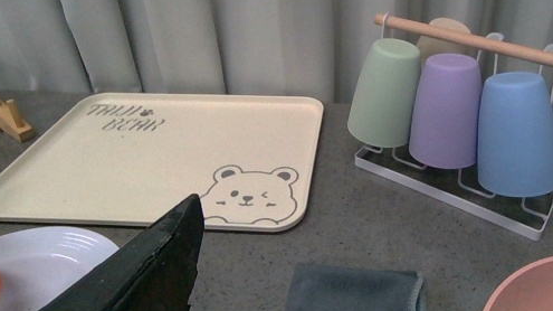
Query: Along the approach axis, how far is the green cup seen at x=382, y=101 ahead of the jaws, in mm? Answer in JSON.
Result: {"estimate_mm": 343}
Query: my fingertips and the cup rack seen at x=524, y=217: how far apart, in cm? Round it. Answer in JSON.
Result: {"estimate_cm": 42}
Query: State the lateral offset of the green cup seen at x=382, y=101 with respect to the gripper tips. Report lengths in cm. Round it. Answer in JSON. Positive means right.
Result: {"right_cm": 4}
